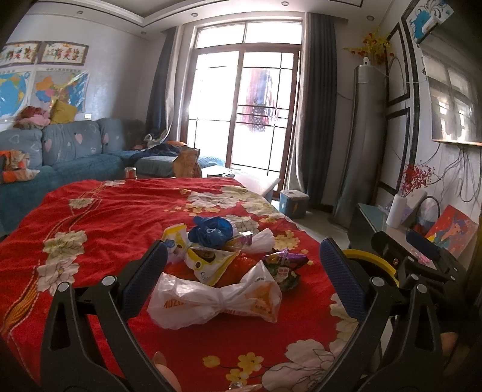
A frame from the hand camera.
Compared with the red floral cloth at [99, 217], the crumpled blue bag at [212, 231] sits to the right in the photo.
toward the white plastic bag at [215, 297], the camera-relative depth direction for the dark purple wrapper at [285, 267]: closer
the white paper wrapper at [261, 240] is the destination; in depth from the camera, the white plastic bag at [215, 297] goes farther
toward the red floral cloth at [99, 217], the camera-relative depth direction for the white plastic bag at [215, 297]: farther
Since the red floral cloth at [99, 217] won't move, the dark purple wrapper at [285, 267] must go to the left in the image to meet it.
